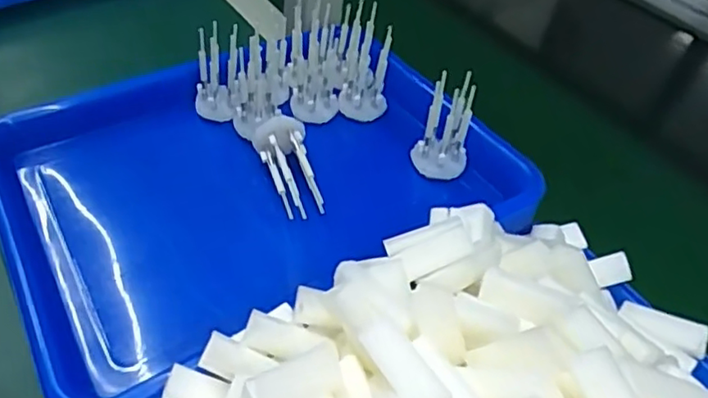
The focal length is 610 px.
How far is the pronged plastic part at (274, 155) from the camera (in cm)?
42.9
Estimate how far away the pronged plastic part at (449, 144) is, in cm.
42.3
